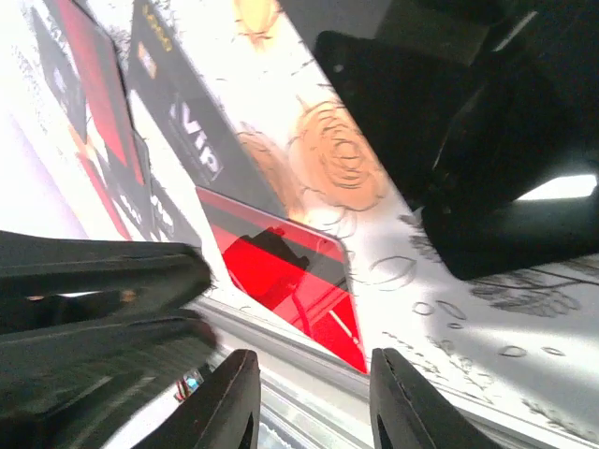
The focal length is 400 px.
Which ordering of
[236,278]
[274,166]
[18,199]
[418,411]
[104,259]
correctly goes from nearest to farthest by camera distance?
[418,411] → [104,259] → [274,166] → [236,278] → [18,199]

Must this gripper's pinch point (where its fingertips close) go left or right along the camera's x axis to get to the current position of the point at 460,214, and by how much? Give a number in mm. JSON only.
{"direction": "right", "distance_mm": 24}

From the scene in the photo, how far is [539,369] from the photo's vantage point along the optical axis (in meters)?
0.075

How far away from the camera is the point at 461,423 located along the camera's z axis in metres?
0.058

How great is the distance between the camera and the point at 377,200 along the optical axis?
88 mm

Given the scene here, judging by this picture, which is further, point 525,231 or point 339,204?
point 339,204

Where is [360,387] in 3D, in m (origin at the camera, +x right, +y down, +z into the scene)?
(0.023, 0.062, 0.150)

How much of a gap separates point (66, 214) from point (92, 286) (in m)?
0.644

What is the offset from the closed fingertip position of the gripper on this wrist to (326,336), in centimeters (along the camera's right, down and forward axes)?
(0.5, 0.5, 4.8)

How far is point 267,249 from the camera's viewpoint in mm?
145

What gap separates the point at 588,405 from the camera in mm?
70

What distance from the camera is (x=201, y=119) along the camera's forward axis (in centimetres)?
13.4

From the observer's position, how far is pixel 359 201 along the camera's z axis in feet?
0.304

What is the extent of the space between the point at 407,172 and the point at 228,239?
0.351ft

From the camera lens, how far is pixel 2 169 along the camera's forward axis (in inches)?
23.94

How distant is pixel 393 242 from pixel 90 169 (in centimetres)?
31.8

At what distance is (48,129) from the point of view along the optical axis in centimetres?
40.5

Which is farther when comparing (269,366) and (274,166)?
(269,366)

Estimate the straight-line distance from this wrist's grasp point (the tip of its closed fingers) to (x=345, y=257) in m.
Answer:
0.030

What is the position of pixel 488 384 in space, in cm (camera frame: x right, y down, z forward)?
(4.3, 3.6, 8.9)

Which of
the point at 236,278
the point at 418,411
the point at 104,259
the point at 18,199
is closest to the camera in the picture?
the point at 418,411

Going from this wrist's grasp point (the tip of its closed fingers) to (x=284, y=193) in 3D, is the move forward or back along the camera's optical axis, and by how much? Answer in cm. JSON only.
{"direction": "forward", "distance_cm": 2.2}

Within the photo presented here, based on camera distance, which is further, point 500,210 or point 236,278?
point 236,278

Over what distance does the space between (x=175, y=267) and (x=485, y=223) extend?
7.0 cm

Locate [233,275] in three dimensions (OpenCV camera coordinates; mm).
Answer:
(-31, 24, 188)

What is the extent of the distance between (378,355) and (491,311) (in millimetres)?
26

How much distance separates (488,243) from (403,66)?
34 mm
